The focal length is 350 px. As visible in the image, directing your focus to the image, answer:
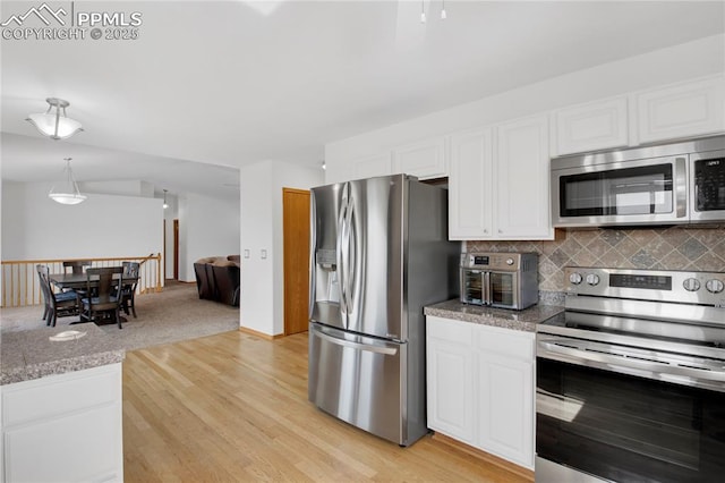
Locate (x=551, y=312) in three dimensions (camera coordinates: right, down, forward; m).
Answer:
(1.20, 0.45, 2.19)

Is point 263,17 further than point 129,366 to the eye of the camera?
No

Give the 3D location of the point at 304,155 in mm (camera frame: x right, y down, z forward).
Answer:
(-777, -1139, 4602)

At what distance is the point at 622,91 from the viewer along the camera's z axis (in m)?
2.14

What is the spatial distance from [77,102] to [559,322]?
3.84 meters

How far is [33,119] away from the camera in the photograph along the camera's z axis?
252cm

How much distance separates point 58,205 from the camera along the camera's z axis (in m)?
7.96

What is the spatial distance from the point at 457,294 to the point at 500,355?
800mm

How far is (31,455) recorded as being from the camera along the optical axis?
52.8 inches

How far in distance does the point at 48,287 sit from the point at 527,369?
6.62 m

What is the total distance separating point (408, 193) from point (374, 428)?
163 cm

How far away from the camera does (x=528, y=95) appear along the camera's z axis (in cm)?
251

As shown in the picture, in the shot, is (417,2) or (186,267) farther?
(186,267)

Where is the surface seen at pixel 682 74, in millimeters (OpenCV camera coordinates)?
(1844, -963, 1992)

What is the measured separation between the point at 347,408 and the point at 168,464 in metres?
1.17

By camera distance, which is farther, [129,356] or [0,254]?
[0,254]

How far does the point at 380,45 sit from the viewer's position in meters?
2.00

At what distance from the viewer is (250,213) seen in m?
5.16

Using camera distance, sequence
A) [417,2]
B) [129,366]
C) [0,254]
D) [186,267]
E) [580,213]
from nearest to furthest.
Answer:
[417,2] → [580,213] → [129,366] → [0,254] → [186,267]

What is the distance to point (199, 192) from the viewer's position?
1002 cm

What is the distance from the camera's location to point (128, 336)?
4.99 meters

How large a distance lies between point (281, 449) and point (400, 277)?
1398mm

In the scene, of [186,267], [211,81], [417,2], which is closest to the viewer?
[417,2]
